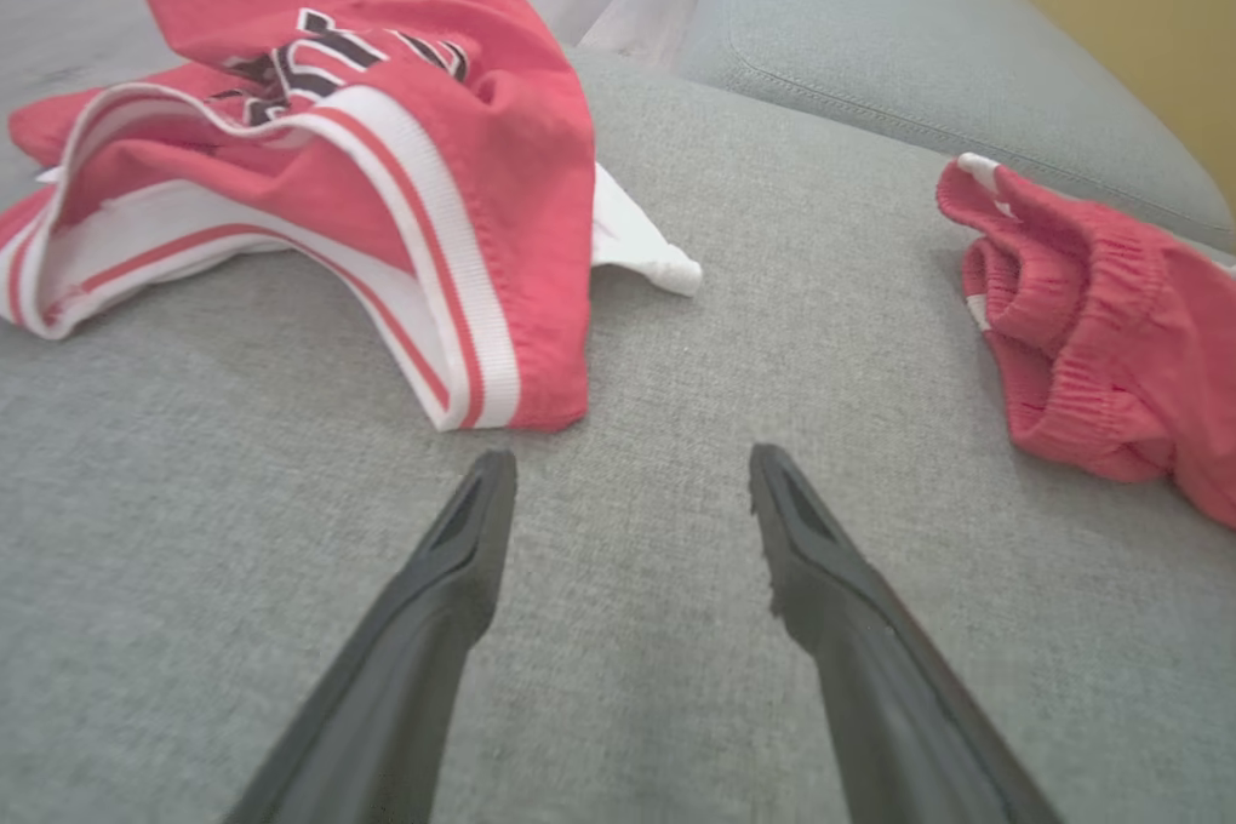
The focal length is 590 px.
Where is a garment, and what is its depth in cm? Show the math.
Position in the image: (1166, 383)
Edge pixels: (1135, 480), (1221, 269)
Size in the image = sqrt((1221 - 1135)^2 + (480 - 269)^2) = 228 px
True size ≈ 6.4 cm
Depth = focal length * true size / size in the image = 590 * 6.4 / 228 = 16.6 cm
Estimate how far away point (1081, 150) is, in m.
0.51
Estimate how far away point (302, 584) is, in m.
0.12
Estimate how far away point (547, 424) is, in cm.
15.1
